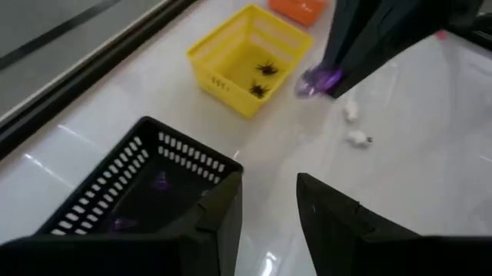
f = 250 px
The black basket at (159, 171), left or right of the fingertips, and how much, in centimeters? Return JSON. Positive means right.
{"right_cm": -10.6}

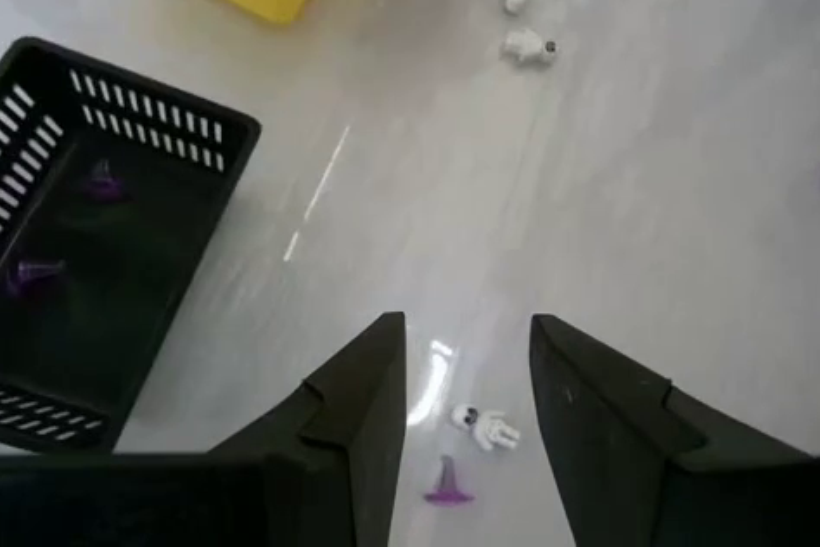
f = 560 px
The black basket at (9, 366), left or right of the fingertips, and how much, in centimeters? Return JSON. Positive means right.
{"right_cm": -19.3}

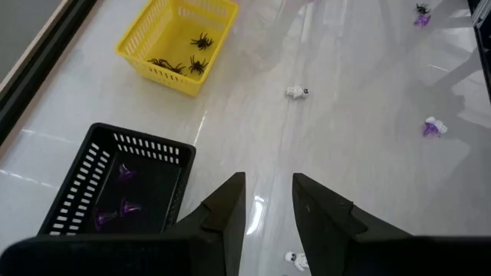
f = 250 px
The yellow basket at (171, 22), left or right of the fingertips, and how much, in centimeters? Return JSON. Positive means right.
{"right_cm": -13.0}

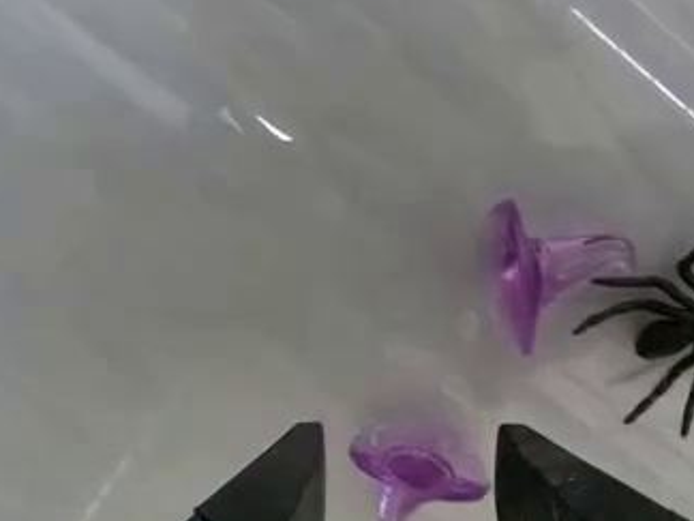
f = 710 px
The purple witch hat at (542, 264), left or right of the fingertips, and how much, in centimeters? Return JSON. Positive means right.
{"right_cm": 1.8}

